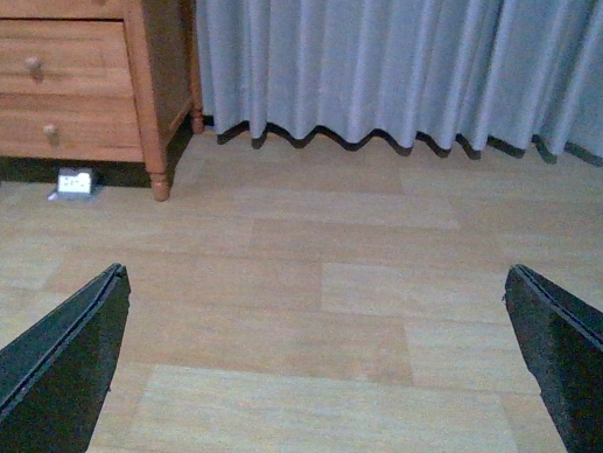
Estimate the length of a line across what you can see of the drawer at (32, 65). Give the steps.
True size ≈ 13.8 cm
Endpoints: (32, 93), (33, 21)
Apparent size = √((33 − 32)² + (93 − 21)²) = 72 px
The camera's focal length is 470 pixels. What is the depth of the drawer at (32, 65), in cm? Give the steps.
Distance from the camera = focal length × true size / apparent size = 470 × 13.8 / 72 = 90.1 cm
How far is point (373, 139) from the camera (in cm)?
134.8
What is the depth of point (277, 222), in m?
1.023
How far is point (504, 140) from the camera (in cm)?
122.4
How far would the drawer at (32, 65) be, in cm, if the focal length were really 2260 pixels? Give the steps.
Distance from the camera = focal length × true size / apparent size = 2260 × 13.8 / 72 = 433.2 cm
